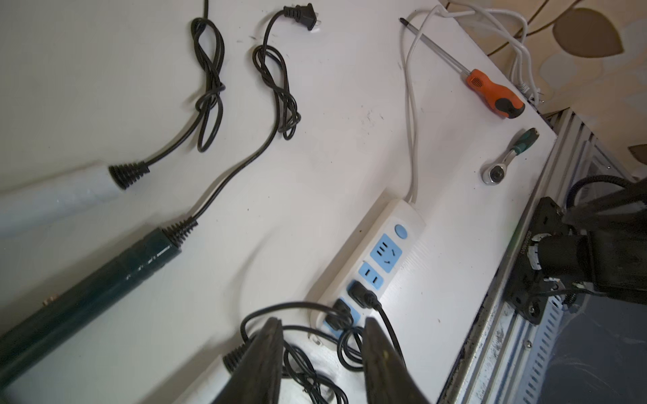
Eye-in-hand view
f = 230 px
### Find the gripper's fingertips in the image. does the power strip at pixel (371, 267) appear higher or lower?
higher

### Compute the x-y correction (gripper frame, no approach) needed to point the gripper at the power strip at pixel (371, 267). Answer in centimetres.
right by 6.0 cm, then down by 10.0 cm

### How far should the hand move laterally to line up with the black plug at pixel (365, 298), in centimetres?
right by 4.5 cm

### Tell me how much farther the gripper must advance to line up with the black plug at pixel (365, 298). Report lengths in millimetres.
106 mm

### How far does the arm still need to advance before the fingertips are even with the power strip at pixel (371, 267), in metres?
0.145 m

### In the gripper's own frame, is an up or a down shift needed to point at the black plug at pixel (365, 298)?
down

